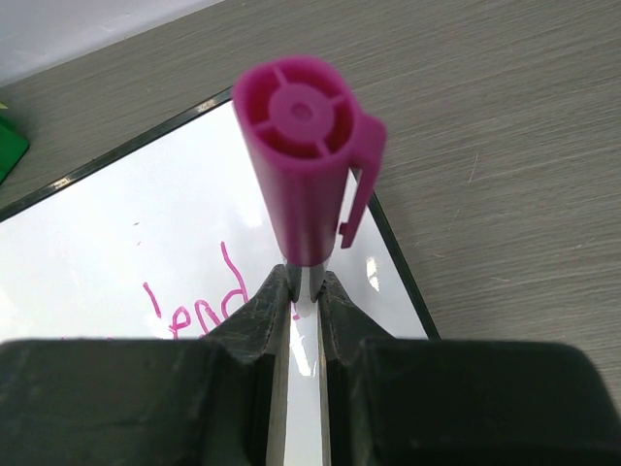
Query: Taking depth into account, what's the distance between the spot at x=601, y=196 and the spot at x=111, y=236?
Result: roughly 331 millimetres
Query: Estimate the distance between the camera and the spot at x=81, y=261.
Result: roughly 190 millimetres
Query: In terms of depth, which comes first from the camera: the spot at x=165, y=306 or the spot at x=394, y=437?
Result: the spot at x=394, y=437
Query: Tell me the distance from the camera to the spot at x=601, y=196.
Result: roughly 281 millimetres
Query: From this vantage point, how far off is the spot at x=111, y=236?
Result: roughly 186 millimetres
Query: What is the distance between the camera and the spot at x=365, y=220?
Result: roughly 175 millimetres
